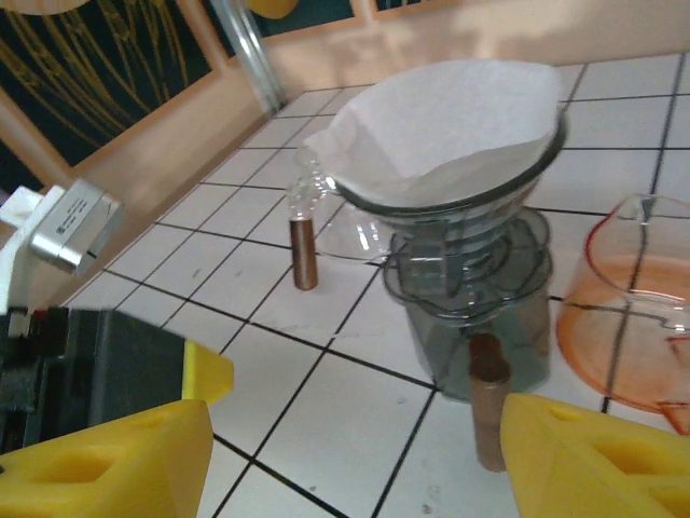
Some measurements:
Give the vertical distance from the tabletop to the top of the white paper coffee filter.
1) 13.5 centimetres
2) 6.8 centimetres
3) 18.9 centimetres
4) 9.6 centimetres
3

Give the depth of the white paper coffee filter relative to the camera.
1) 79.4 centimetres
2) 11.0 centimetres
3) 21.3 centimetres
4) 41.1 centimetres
3

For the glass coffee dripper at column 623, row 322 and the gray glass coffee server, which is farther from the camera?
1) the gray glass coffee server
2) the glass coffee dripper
2

